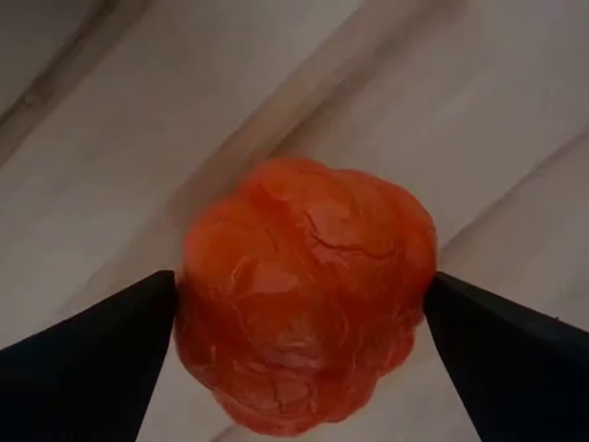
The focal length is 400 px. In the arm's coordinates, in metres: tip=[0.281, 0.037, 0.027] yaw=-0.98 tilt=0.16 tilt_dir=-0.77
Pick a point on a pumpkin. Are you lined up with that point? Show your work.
Pumpkin: pixel (304, 308)
Going straight down, the gripper lands at: (307, 294)
Offset right in the image: about -0.006 m
Offset up in the image: about 0.009 m, after correcting for the viewing angle (in raw pixels, the point is below the landing spot)
Image right, in the arm's axes = (cos(yaw), sin(yaw)) = (cos(-0.98), sin(-0.98)) = (0.557, -0.830)
Image up, in the arm's axes = (-sin(yaw), cos(yaw)) = (0.830, 0.557)
Move = offset right * image right + offset up * image up = -0.006 * (0.557, -0.830) + 0.009 * (0.830, 0.557) = (0.004, 0.010) m
Target = tip + move = (0.281, 0.037) + (0.004, 0.010) = (0.285, 0.047) m
Distance to move = sqrt(0.004^2 + 0.010^2) = 0.011 m
Lined up (within 0.02 m)? 0.011 < 0.02, so yes
